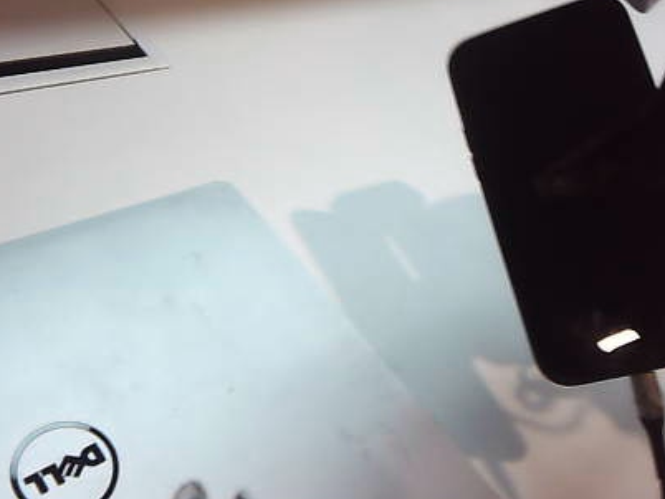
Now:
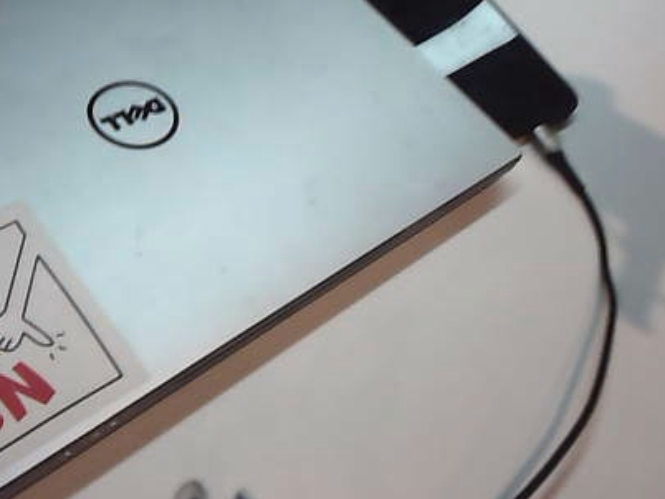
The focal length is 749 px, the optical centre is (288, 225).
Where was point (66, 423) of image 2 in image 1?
out of view
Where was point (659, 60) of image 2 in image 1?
hidden
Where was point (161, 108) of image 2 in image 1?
[99, 458]
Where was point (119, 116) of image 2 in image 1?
[48, 473]
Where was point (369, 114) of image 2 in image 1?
[337, 458]
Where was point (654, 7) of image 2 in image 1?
hidden
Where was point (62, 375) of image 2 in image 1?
out of view
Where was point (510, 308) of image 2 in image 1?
out of view
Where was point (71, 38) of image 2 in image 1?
[6, 363]
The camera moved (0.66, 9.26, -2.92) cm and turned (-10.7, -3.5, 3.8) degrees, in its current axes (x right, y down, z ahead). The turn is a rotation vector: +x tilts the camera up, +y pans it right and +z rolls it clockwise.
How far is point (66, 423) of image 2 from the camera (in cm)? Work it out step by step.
In image 1: out of view, so can't triangulate
Depth by eye ≈ 25.3 cm
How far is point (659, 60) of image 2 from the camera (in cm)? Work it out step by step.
In image 1: hidden, so can't triangulate
Depth by eye ≈ 49.0 cm
